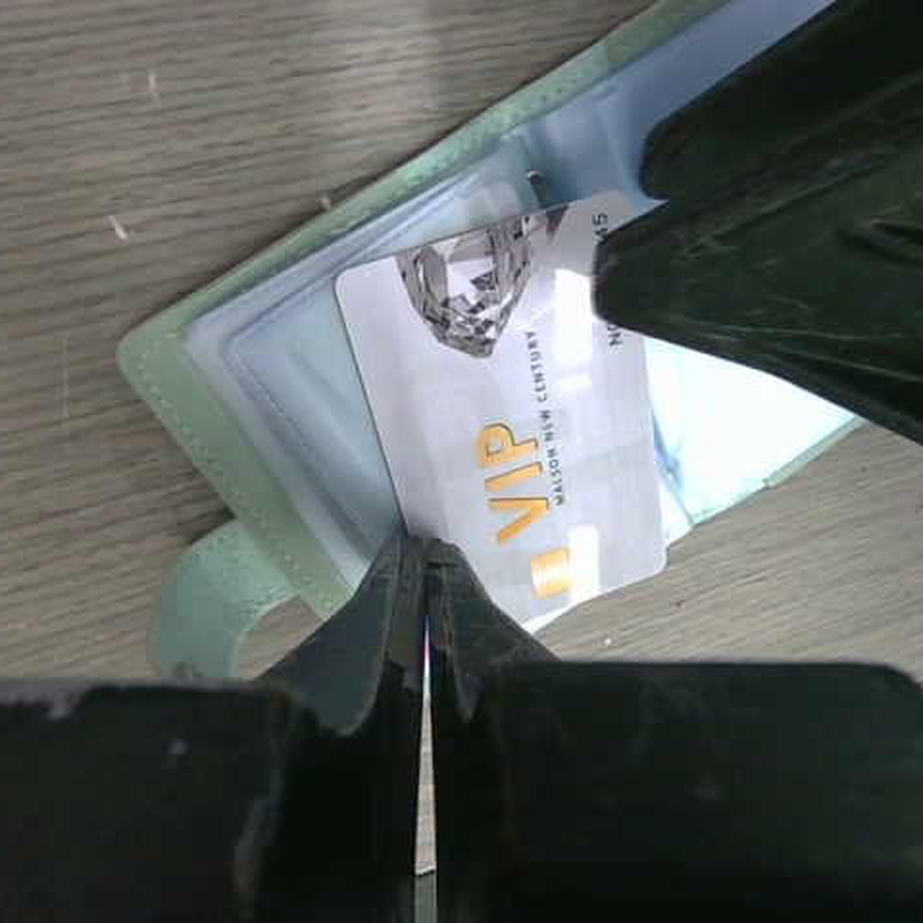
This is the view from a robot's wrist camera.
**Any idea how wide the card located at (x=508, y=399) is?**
About 2.1 in.

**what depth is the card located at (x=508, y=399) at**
About 5.6 in.

